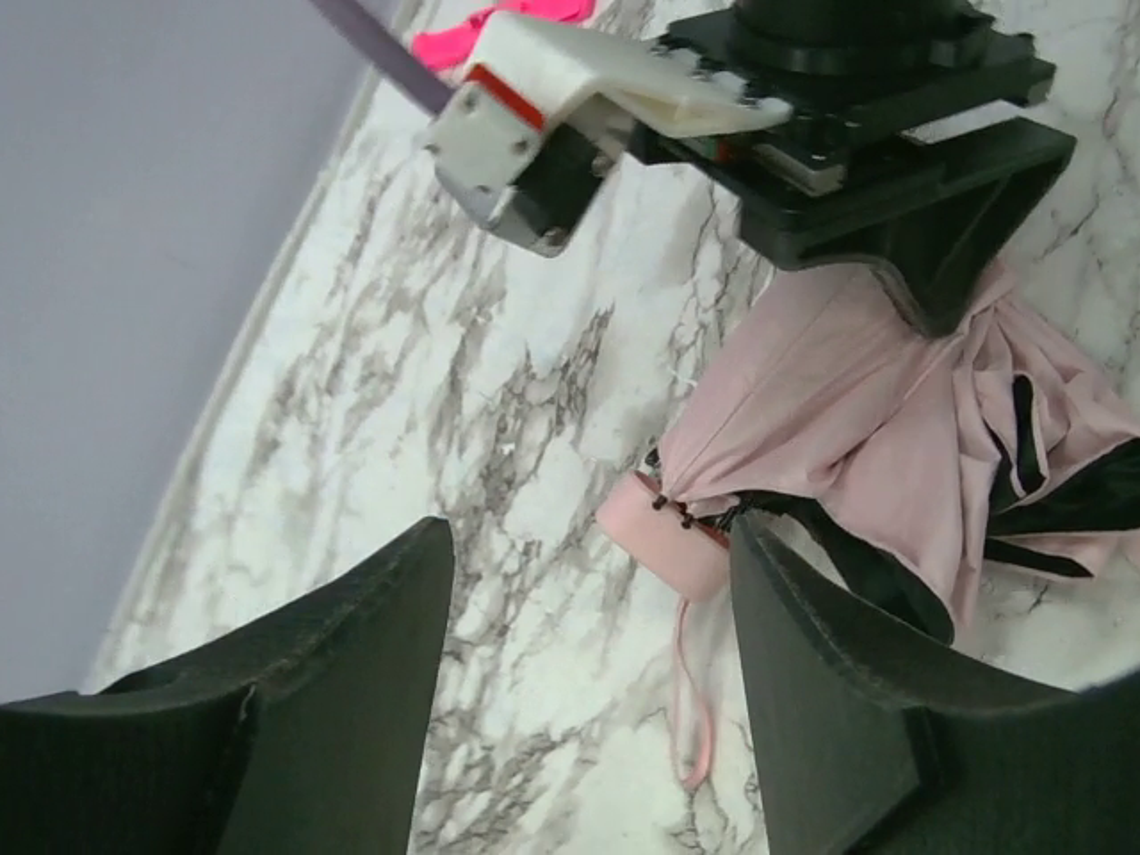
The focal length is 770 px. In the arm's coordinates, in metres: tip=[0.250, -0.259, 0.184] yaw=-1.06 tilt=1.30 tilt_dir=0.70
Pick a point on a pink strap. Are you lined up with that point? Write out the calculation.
Pink strap: pixel (695, 775)
Where the gripper would land if lowered straight down: (872, 624)
Gap right in the picture: about -0.077 m
Gap up in the picture: about -0.052 m
Picture right, in the arm's axes = (cos(yaw), sin(yaw)) = (cos(-1.06), sin(-1.06)) = (0.489, -0.872)
Picture up, in the arm's axes = (-sin(yaw), cos(yaw)) = (0.872, 0.489)
Move = gap right * picture right + gap up * picture up = -0.077 * (0.489, -0.872) + (-0.052) * (0.872, 0.489) = (-0.083, 0.042) m
Target = tip + move = (0.250, -0.259) + (-0.083, 0.042) = (0.167, -0.217) m
Distance to move = sqrt((-0.083)^2 + 0.042^2) = 0.093 m
Lined up (within 0.02 m)? 0.093 >= 0.02, so no
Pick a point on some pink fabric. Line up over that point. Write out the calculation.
Pink fabric: pixel (843, 410)
Where the gripper would land if lowered straight down: (872, 624)
Gap right in the picture: about 0.014 m, after correcting for the viewing angle (in raw pixels, the point is left of the landing spot)
Gap up in the picture: about 0.063 m
Picture right, in the arm's axes = (cos(yaw), sin(yaw)) = (cos(-1.06), sin(-1.06)) = (0.489, -0.872)
Picture up, in the arm's axes = (-sin(yaw), cos(yaw)) = (0.872, 0.489)
Move = gap right * picture right + gap up * picture up = 0.014 * (0.489, -0.872) + 0.063 * (0.872, 0.489) = (0.062, 0.019) m
Target = tip + move = (0.250, -0.259) + (0.062, 0.019) = (0.312, -0.240) m
Distance to move = sqrt(0.062^2 + 0.019^2) = 0.065 m
Already lined up (within 0.02 m)? 0.065 >= 0.02, so no
